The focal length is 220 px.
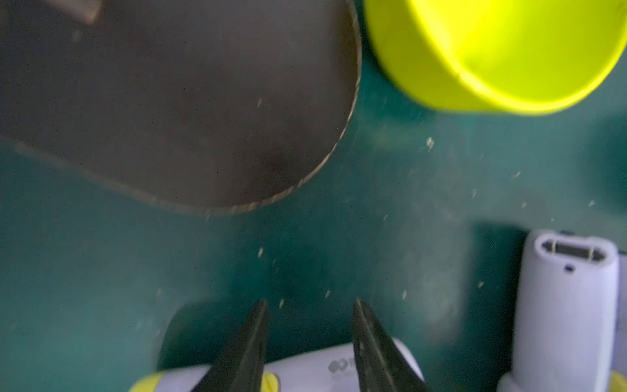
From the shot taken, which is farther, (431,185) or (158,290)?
(431,185)

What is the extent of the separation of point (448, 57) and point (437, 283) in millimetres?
115

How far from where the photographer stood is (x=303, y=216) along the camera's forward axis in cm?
11.4

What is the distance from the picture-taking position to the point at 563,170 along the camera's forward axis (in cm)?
15.1

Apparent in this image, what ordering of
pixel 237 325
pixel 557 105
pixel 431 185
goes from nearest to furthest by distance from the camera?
pixel 557 105, pixel 237 325, pixel 431 185

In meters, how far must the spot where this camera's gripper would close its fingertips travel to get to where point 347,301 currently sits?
0.033

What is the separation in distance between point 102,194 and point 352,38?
129mm

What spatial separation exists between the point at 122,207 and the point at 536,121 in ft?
0.792

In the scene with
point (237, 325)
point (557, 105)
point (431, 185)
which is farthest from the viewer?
point (431, 185)

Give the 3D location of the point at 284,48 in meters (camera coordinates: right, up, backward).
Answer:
(-0.011, 0.058, -0.096)

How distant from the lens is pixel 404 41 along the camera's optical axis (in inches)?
3.20

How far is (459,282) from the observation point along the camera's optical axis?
136mm

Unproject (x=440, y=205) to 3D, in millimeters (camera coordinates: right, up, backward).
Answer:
(78, -9, -131)

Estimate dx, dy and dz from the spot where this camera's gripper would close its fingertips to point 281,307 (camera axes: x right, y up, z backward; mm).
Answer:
(-14, -6, -18)

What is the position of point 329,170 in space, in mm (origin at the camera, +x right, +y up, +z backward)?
(10, 9, -116)

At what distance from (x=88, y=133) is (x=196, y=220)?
0.160ft

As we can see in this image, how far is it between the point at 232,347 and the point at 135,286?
6.2 centimetres

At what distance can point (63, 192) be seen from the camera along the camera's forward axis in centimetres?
9.1

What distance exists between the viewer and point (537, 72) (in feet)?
0.314

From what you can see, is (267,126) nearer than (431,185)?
Yes

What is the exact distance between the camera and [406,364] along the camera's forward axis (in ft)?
0.205

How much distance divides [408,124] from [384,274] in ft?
0.265

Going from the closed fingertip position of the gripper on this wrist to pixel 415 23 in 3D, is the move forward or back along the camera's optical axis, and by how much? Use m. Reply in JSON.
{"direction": "back", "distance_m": 0.024}

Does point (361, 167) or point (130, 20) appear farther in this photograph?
point (361, 167)

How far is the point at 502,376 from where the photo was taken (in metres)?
0.146

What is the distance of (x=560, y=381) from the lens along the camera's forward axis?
11.5 cm

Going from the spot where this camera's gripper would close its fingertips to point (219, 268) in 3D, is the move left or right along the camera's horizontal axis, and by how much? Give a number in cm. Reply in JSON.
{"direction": "left", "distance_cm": 4.3}
